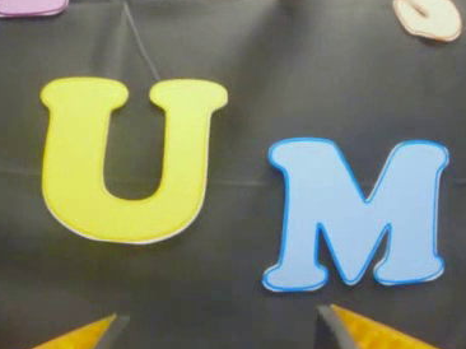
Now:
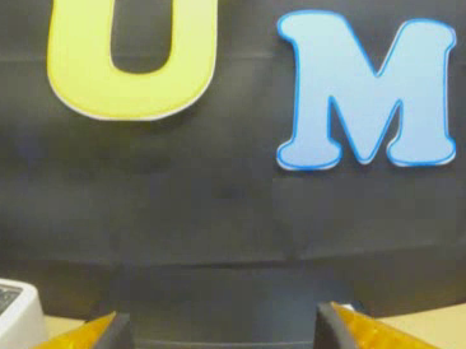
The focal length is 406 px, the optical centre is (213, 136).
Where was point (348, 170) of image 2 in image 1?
[333, 290]
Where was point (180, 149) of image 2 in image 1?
[170, 268]
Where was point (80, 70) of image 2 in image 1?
[74, 191]
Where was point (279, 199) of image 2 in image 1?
[264, 317]
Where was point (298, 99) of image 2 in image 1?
[286, 226]
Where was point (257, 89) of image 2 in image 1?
[247, 214]
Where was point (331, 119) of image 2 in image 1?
[319, 244]
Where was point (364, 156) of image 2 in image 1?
[351, 277]
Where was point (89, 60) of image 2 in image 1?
[83, 182]
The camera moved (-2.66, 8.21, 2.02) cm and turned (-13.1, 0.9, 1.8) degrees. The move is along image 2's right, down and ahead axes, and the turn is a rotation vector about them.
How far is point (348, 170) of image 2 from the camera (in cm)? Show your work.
In image 1: (333, 290)
Lens distortion: too large to triangulate
Depth ~ 69.6 cm
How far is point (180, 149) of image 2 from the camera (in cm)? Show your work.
In image 1: (170, 268)
Lens distortion: too large to triangulate
Depth ~ 68.0 cm
